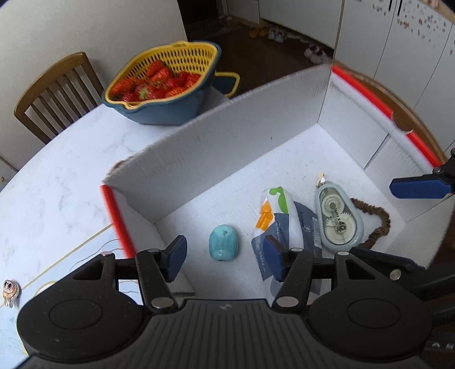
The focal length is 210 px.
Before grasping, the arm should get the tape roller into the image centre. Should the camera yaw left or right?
right
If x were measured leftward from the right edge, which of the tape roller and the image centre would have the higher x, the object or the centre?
the centre
